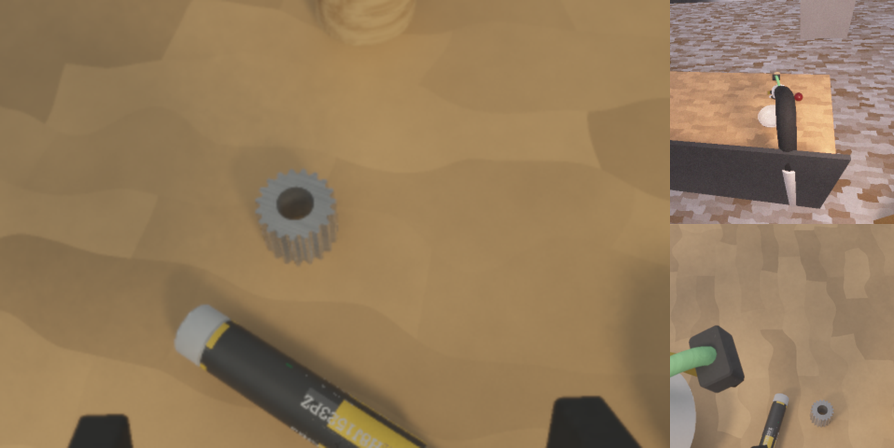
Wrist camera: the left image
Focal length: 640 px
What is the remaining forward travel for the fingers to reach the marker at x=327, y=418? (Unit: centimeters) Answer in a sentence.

The marker at x=327, y=418 lies ahead of the gripper tips, along the gripper axis, by 6.9 centimeters.

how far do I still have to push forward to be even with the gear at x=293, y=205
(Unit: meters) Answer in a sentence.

The forward offset of the gear at x=293, y=205 from the gripper's fingertips along the approach axis is 0.135 meters.

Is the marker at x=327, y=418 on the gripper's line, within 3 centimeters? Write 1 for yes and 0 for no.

0

